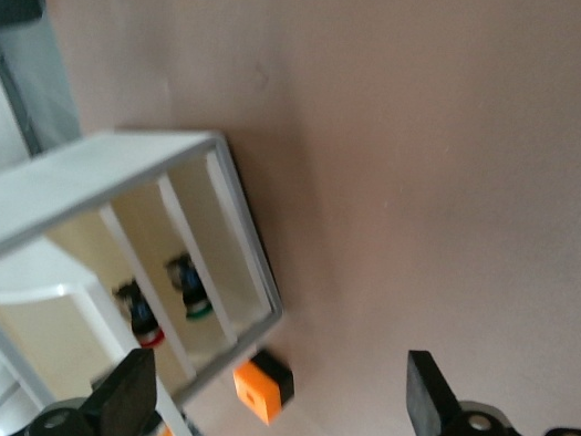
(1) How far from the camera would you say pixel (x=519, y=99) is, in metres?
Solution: ~0.258 metres
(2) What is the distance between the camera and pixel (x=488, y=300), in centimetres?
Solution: ~34.8 centimetres
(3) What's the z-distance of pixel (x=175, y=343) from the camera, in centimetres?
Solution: ~50.4 centimetres
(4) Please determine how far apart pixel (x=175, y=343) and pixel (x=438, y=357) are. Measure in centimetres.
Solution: ~29.3 centimetres
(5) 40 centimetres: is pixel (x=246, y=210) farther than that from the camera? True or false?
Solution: true
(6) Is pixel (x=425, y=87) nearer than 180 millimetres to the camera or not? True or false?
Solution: false
